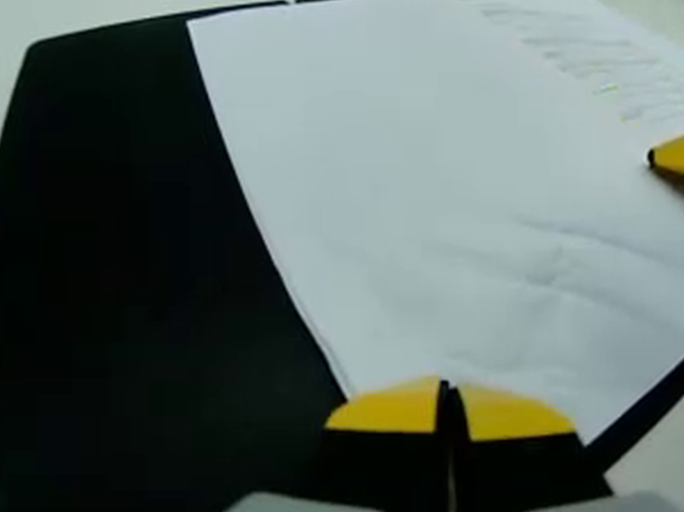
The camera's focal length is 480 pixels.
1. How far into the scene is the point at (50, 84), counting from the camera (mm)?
213 mm
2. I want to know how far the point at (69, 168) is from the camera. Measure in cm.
17.5 cm
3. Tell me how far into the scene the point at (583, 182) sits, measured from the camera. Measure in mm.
183 mm
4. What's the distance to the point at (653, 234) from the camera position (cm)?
16.3 cm
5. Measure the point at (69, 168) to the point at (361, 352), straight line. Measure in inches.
5.5 in
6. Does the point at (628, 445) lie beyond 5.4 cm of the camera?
yes
